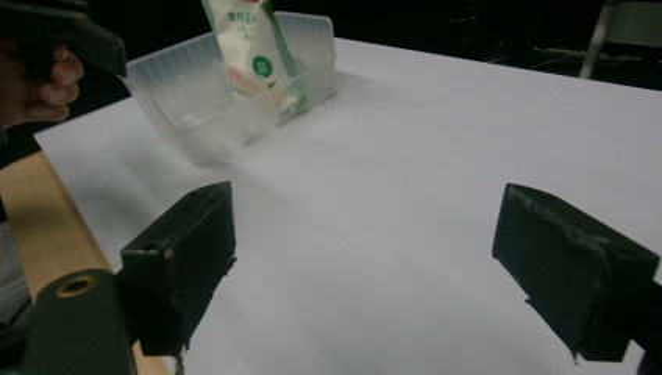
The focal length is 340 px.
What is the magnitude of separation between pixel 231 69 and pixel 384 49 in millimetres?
276

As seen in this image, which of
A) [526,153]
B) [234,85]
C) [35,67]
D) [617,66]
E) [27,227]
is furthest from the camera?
[617,66]

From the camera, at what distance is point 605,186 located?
0.880 feet

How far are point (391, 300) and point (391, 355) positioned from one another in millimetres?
35

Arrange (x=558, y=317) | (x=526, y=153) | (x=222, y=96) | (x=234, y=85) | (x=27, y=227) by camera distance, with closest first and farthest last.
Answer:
(x=558, y=317) → (x=526, y=153) → (x=27, y=227) → (x=234, y=85) → (x=222, y=96)

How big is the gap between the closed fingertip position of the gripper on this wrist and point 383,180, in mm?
205

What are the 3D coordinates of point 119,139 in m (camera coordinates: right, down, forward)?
(-0.284, -0.064, 0.455)

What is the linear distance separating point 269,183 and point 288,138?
8.1 cm

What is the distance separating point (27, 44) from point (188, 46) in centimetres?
22.5

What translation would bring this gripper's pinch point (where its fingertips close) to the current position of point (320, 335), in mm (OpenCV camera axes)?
(-15, 85, 98)

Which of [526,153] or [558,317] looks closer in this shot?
[558,317]

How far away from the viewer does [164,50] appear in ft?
1.36

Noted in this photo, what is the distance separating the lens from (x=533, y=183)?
0.28m

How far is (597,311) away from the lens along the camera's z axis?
0.06 m

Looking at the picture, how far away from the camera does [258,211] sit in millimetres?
305

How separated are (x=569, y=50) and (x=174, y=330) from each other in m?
2.37

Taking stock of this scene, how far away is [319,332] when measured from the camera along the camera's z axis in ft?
0.69

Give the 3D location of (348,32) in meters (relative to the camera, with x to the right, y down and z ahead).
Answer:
(0.088, -0.732, 1.599)

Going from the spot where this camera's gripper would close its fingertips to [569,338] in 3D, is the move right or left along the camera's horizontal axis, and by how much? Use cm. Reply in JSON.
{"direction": "right", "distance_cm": 4.0}

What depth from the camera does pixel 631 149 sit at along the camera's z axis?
0.30 metres

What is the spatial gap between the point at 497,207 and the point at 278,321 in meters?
0.19

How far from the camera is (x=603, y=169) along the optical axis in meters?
0.28

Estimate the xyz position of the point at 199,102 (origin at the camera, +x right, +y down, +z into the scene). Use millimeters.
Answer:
(-178, -115, 460)

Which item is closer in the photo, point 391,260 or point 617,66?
point 391,260

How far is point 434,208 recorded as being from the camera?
27.7 cm

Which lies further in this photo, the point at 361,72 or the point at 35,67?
the point at 361,72

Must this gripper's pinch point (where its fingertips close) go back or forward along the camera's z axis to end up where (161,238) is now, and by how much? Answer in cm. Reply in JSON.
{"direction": "back", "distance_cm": 4.9}
